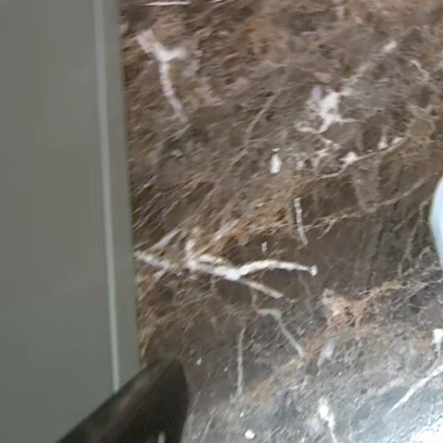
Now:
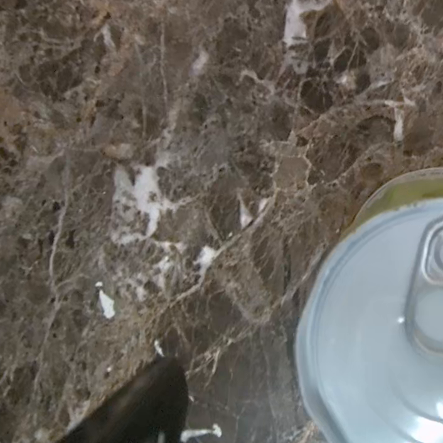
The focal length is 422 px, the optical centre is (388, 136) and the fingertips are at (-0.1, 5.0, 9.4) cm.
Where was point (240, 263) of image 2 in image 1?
[370, 170]
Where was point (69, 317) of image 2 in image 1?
[248, 163]
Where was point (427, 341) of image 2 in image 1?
out of view
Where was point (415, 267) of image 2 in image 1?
out of view
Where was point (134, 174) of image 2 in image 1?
[325, 93]
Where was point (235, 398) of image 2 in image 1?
[333, 254]
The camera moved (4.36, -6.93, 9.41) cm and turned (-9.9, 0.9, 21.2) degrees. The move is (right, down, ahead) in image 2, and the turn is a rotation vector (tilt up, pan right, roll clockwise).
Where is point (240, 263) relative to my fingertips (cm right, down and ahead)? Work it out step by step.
In image 1: (370, 170)
Lens distortion: small
With the camera's turn undone = (370, 170) rotated by (9.9, -0.9, -21.2) degrees = (364, 104)
Parallax in y = 104 - 263 = -159 px
Pixels from centre = 104 - 136 = -32 px
Depth = (focal length × move down - pixels from centre × move ahead) / parallax = (422 × (-6.93) - (-32) × 9.41) / (-159) = (-2924.46 - (-301.12)) / (-159) = -2623.34 / (-159) = 16.5 cm
Right of the camera ≈ -5.8 cm
Down from the camera ≈ 4.7 cm
Offset = (right, down, depth) - fingertips = (-5.8, 4.7, 16.5) - (-0.1, 5.0, 9.4) = (-5.7, -0.3, 7.1) cm
If I closed now, would that point be between the fingertips? no
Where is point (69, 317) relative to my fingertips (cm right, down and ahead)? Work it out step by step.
In image 1: (248, 163)
Lens distortion: small
With the camera's turn undone = (248, 163) rotated by (9.9, -0.9, -21.2) degrees = (248, 142)
Parallax in x = 248 - 69 = 179 px
Pixels from centre = 248 - 388 = -140 px
Depth = (focal length × move right - pixels from centre × move ahead) / parallax = (422 × 4.36 - (-140) × 9.41) / 179 = (1839.92 - (-1317.4)) / 179 = 3157.32 / 179 = 17.6 cm
Right of the camera ≈ -13.3 cm
Down from the camera ≈ 7.1 cm
Offset = (right, down, depth) - fingertips = (-13.3, 7.1, 17.6) - (-0.1, 5.0, 9.4) = (-13.2, 2.1, 8.2) cm
If I closed now, would that point be between the fingertips? no
